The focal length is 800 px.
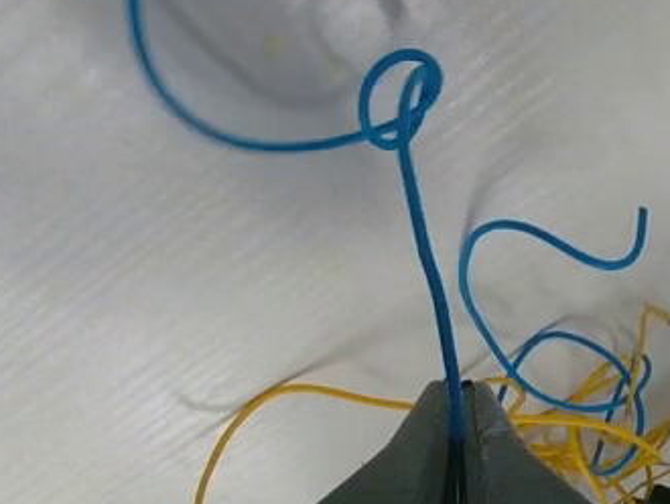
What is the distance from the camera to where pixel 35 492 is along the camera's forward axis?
0.209 meters

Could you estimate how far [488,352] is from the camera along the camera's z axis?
211 mm

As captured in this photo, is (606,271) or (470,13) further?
(606,271)

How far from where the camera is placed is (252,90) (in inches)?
5.52

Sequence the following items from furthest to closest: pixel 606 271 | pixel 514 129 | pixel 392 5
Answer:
1. pixel 606 271
2. pixel 514 129
3. pixel 392 5

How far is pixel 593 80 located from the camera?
154 millimetres

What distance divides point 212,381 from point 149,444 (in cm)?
2.7

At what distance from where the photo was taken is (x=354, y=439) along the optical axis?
22.8 centimetres

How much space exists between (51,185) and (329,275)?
2.31 inches

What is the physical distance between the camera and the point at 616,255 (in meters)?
0.195

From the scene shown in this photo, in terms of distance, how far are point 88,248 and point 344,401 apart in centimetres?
8.4

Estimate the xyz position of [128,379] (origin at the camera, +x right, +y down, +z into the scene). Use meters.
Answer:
(-0.045, 0.029, 0.186)

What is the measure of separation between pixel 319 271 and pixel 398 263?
1.8 centimetres

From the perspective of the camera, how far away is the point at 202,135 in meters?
0.144

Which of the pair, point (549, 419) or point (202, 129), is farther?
point (549, 419)

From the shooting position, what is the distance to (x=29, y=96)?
13.3 centimetres

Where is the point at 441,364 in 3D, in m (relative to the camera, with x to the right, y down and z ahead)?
(0.029, 0.030, 0.212)
